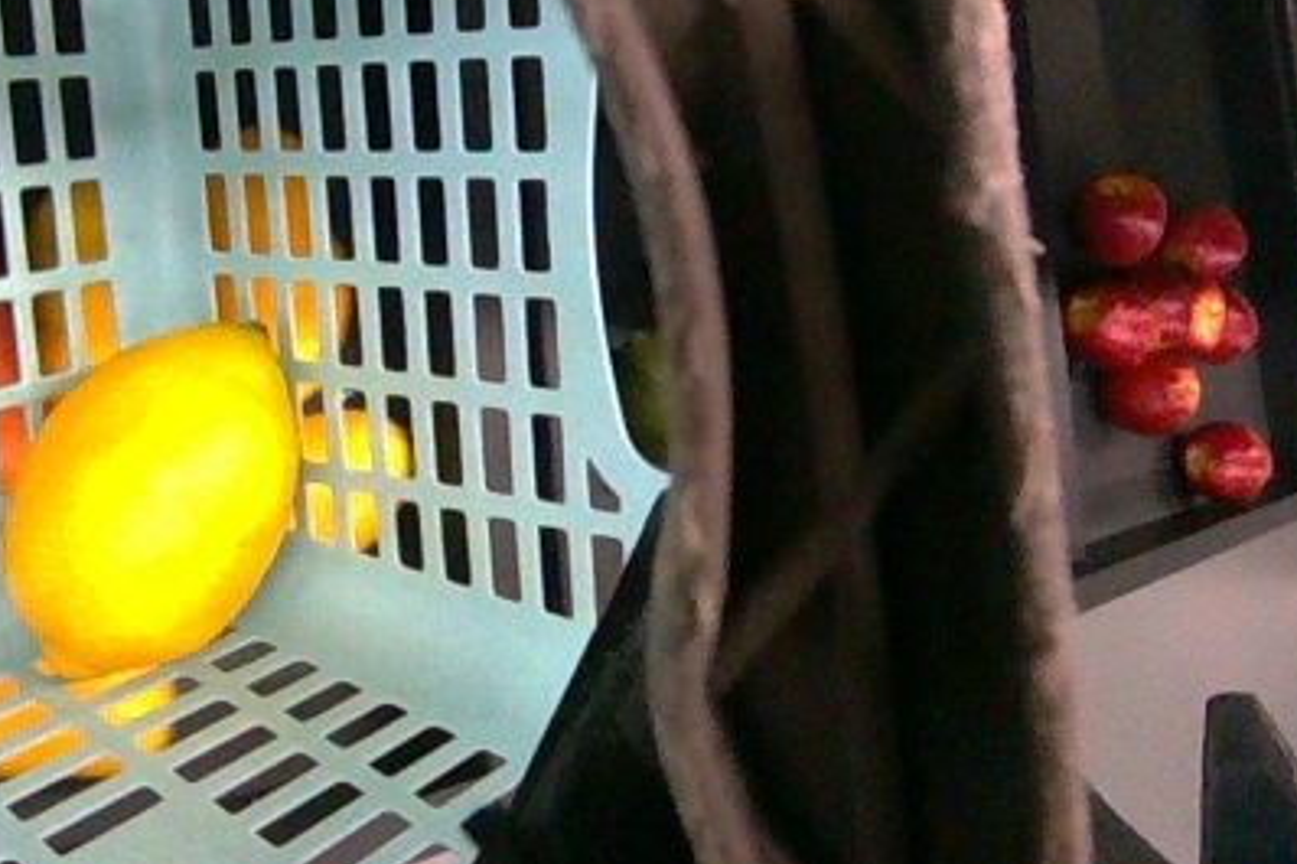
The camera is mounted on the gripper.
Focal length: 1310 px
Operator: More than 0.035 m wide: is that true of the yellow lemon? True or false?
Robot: True
